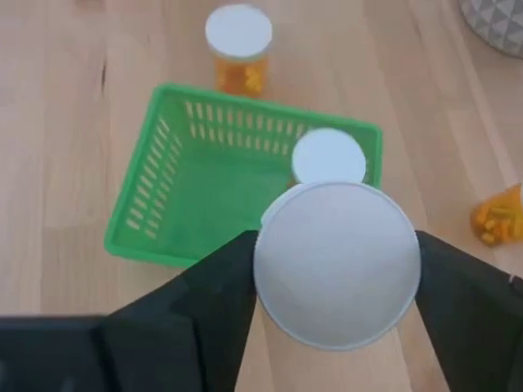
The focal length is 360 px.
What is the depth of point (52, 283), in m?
0.229
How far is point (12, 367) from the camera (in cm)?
3.4
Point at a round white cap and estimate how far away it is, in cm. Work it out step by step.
Position in the image: (336, 279)
Opposite edges: (254, 266), (421, 266)
Span in pixels = 421 - 254 = 167 px
Real span ~ 4.3 cm
Depth = focal length * real span / span in pixels = 360 * 4.3 / 167 = 9.3 cm
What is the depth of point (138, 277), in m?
0.238
